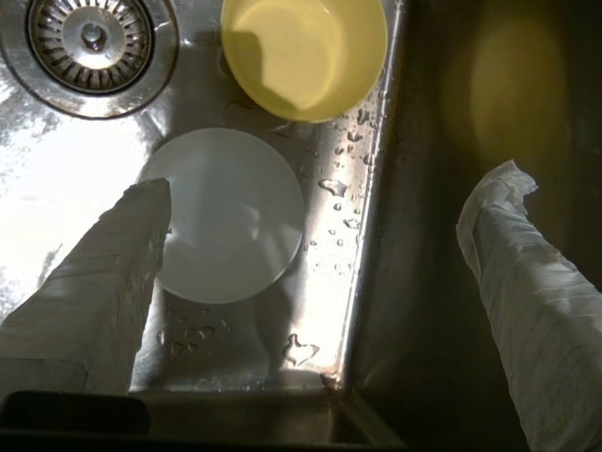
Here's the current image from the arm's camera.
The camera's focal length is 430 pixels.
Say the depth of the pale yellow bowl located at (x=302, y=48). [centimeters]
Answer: Around 34.0cm.
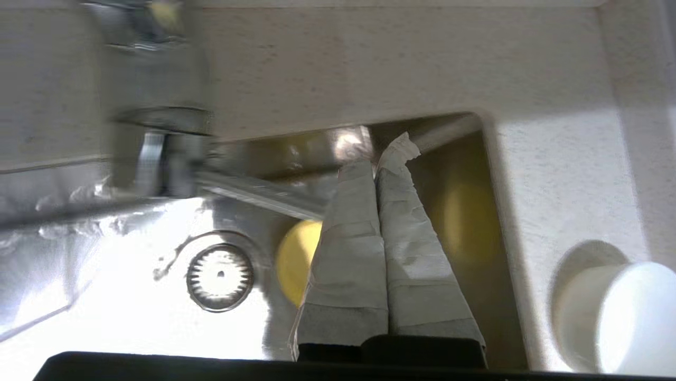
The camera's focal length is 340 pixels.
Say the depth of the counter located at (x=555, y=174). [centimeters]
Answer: Around 31.7cm.
